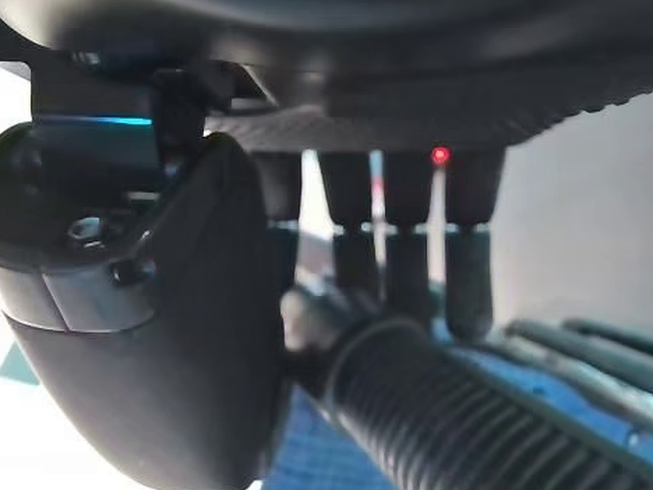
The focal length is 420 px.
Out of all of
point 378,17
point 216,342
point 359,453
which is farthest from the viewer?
point 359,453

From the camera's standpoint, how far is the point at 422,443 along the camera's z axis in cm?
5.7

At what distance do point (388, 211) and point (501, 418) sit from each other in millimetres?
86

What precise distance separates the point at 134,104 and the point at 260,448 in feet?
0.216

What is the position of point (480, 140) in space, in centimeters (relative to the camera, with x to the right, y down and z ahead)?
(3.2, -2.1, 8.6)

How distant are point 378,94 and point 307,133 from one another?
1.10 inches

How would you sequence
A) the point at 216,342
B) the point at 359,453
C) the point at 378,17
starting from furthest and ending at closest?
the point at 359,453, the point at 216,342, the point at 378,17

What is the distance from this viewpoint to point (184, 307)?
0.198 ft

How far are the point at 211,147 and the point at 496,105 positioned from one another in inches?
1.72

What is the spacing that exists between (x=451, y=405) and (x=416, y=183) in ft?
0.274

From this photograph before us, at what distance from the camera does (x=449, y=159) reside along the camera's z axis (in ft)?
0.401

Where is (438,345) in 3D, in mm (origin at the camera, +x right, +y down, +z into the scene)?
(21, 19, 75)

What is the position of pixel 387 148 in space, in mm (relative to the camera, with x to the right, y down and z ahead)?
(13, -20, 91)

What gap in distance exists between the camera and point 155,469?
0.076 m

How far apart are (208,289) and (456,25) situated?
0.047m

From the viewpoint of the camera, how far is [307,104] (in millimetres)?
61

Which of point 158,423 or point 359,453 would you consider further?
point 359,453

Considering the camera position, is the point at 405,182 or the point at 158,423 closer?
the point at 158,423

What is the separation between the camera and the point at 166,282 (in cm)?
5.7

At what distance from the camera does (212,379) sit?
0.069 m

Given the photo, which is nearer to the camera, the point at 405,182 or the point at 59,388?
the point at 59,388

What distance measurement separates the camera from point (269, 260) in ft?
0.257

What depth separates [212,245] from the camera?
0.209ft
